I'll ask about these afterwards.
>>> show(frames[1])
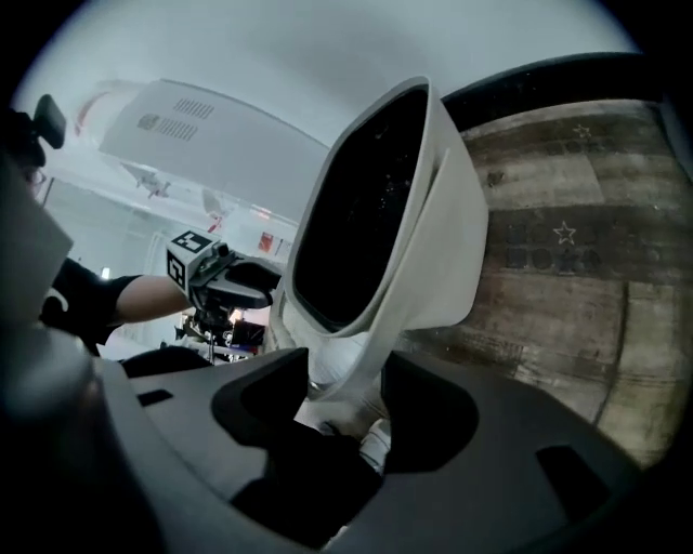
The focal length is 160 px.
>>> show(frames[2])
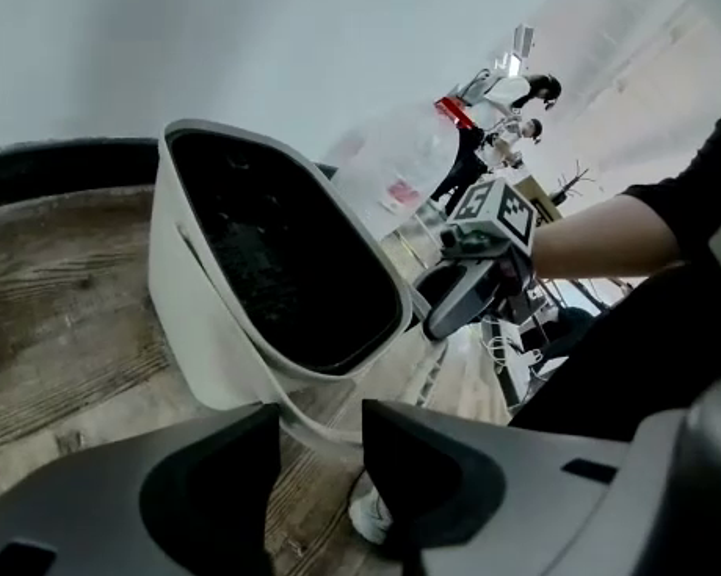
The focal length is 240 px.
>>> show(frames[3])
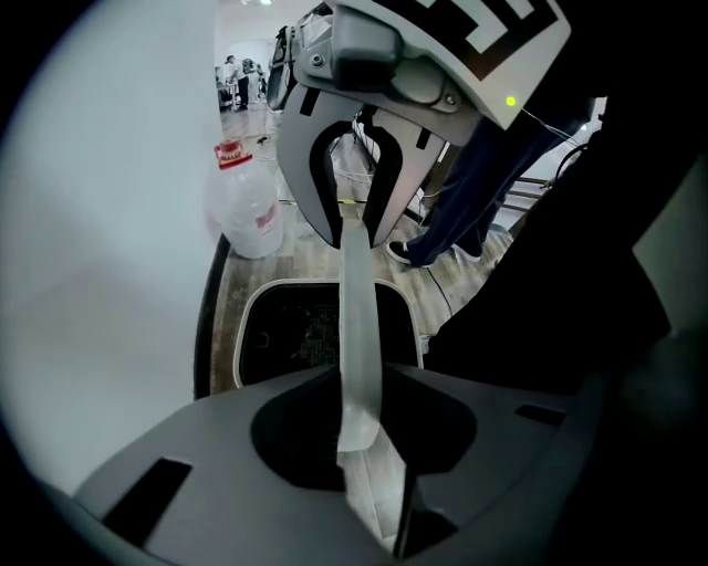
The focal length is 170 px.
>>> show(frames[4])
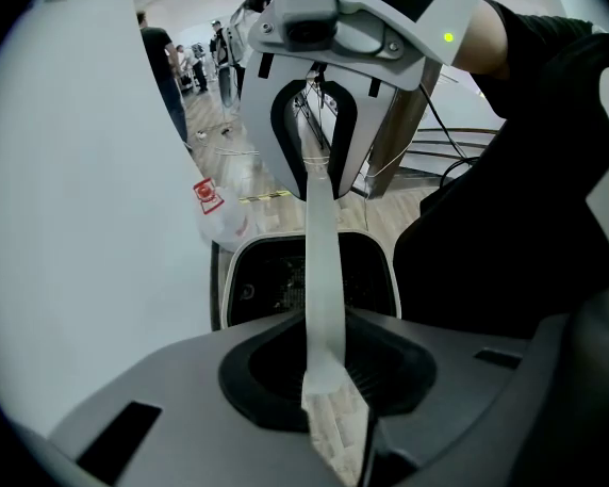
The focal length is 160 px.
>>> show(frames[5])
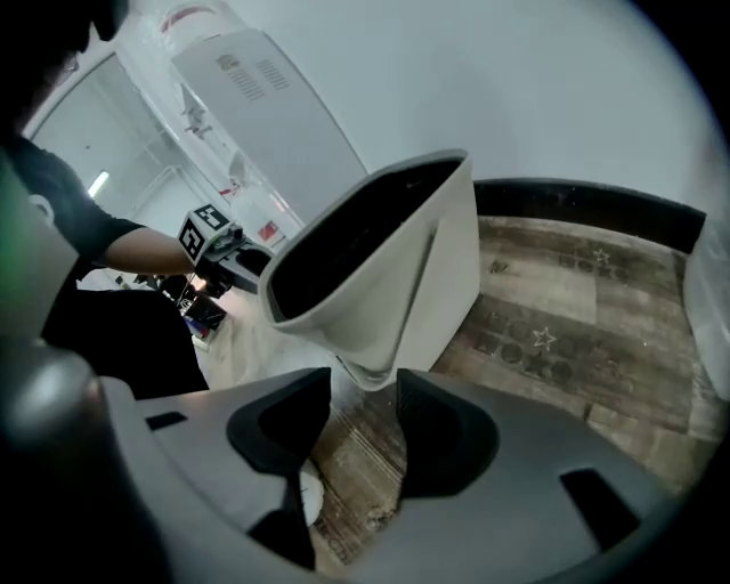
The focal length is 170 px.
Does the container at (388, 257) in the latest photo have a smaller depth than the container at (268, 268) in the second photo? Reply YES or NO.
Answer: YES
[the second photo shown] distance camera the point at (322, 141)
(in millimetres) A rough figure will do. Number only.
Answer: 622
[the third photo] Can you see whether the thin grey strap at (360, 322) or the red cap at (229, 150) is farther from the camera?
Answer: red cap
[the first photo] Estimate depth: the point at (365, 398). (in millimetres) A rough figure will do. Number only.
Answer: 319
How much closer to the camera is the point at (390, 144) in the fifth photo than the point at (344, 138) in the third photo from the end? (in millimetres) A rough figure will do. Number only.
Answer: 1493
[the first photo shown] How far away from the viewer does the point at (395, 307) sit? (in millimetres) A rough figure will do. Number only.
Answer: 80
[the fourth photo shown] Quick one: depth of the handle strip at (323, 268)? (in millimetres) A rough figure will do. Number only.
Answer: 99
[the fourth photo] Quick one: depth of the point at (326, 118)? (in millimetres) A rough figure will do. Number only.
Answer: 1708
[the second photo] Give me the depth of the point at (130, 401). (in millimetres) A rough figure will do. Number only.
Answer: 176
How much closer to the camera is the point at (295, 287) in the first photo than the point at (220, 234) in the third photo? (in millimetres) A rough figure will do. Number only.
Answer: 452
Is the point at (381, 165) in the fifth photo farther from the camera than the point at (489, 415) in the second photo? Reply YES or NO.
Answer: NO
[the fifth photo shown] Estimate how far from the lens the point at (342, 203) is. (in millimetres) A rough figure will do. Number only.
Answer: 266
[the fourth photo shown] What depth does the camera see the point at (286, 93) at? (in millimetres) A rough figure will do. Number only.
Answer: 72
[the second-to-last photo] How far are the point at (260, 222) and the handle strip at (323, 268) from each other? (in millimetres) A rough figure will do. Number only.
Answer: 1196
